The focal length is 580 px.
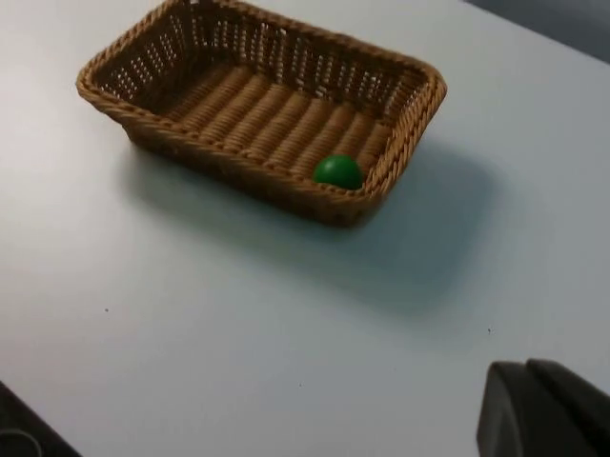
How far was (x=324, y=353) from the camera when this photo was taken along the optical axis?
43.0 centimetres

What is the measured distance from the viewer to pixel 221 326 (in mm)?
439

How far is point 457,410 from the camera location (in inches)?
16.10

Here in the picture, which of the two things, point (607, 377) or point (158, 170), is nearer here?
point (607, 377)

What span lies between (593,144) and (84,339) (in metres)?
0.50

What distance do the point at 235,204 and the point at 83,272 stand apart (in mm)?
137

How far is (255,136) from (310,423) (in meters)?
0.28

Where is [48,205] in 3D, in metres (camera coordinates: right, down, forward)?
(-0.219, -0.034, 0.501)

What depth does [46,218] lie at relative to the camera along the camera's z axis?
49.2 centimetres

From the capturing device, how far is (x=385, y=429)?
0.40m

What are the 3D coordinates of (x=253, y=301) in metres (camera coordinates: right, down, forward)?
(-0.040, 0.044, 0.453)

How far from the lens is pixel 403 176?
544mm

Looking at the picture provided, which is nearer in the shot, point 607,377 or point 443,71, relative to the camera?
point 607,377

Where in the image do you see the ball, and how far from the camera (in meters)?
(338, 171), 0.491 meters

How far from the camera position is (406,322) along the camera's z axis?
0.45 meters

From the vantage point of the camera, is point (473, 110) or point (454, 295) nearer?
point (454, 295)

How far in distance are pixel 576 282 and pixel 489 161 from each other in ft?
0.47

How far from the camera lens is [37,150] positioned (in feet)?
1.76
